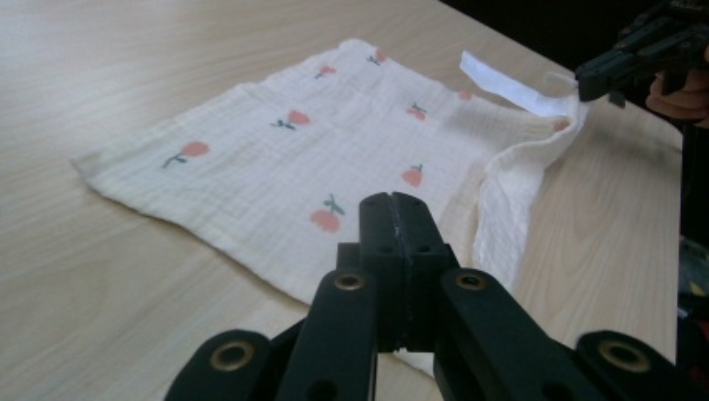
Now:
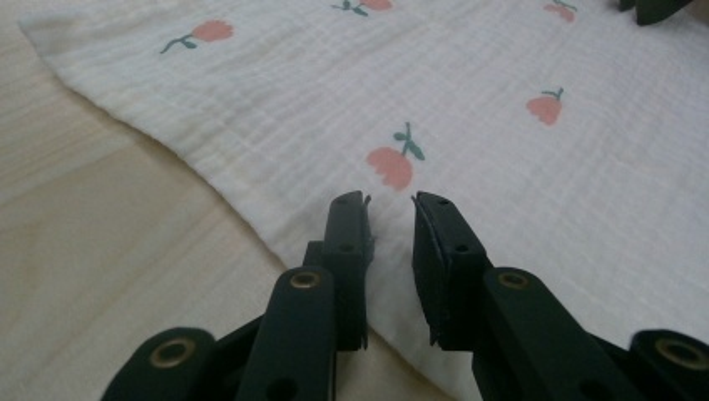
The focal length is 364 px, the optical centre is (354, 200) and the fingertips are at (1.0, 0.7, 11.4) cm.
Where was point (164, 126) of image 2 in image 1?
[179, 214]
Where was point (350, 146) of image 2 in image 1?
[297, 213]
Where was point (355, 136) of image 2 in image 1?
[300, 207]
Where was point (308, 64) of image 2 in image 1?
[262, 165]
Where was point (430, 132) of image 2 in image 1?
[346, 198]
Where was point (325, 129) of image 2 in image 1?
[280, 205]
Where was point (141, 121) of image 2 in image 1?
[162, 213]
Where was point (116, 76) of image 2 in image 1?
[137, 186]
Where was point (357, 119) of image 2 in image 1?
[299, 196]
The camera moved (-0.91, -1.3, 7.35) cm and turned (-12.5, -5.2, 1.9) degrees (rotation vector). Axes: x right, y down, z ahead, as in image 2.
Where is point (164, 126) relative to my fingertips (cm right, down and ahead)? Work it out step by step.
In image 1: (179, 214)
Lens distortion: small
Corrected for the turn = (179, 214) rotated by (12.5, 5.2, -1.9) degrees = (215, 140)
Disparity in x = 215 - 164 = 51 px
Pixels from centre = 215 - 354 = -139 px
Depth = (focal length · move right - pixels from centre · move ahead) / disparity = (364 · (-0.91) - (-139) · 7.35) / 51 = (-331.24 - (-1021.65)) / 51 = 690.41 / 51 = 13.5 cm
Right of the camera = (x - centre x) · depth / focal length = (164 - 354) · 13.5 / 364 = -7.0 cm
Down from the camera = (y - centre y) · depth / focal length = (126 - 200) · 13.5 / 364 = -2.7 cm
Offset = (right, down, depth) - fingertips = (-7.0, -2.7, 13.5) - (1.0, 0.7, 11.4) = (-8.0, -3.4, 2.1) cm
Between the fingers? no
